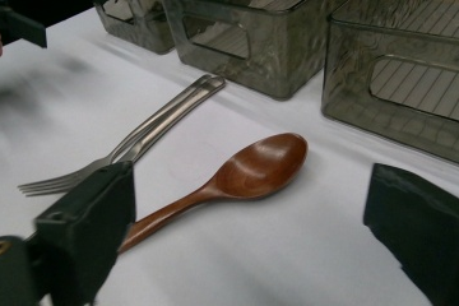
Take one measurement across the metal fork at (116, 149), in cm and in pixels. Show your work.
Physical span ≈ 18.1 cm
Edges: (42, 194), (224, 86)
Span in the image = √((224 - 42)² + (194 - 86)²) = 212 px
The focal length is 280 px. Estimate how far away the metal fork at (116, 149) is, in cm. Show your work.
Distance from the camera = focal length · physical span / span in the image = 280 · 18.1 / 212 = 23.9 cm
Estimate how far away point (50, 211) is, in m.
0.063
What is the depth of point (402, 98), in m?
0.218
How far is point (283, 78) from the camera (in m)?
0.225
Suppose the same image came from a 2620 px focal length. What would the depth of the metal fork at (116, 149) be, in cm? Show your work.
Distance from the camera = focal length · physical span / span in the image = 2620 · 18.1 / 212 = 223.7 cm
